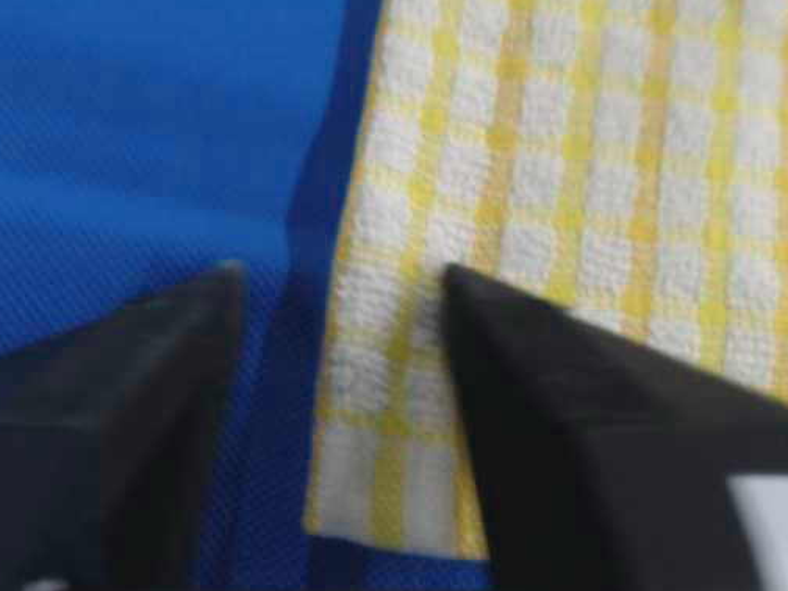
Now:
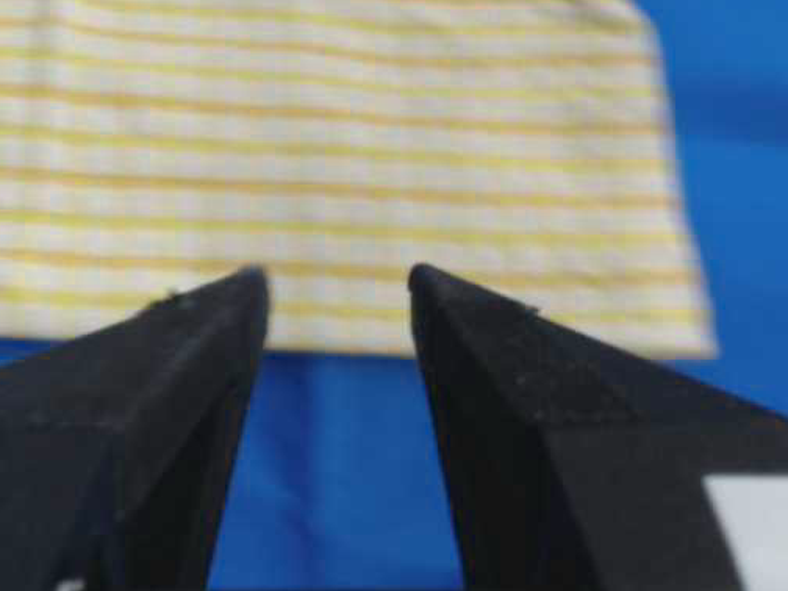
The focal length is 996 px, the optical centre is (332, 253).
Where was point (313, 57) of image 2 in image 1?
out of view
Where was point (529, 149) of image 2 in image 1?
out of view
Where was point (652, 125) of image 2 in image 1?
out of view
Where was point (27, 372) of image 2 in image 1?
on the gripper
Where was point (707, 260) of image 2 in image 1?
out of view
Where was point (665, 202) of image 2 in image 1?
out of view
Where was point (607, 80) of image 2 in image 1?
out of view
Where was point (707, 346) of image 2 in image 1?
out of view
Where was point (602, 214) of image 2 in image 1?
out of view
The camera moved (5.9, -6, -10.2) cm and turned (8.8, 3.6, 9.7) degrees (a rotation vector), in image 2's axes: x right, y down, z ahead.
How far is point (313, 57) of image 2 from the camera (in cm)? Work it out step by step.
Same point in image 1: out of view, so can't triangulate
Depth by eye ≈ 32.8 cm
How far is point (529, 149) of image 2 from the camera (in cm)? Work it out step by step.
Same point in image 1: out of view, so can't triangulate
Depth by eye ≈ 33.0 cm
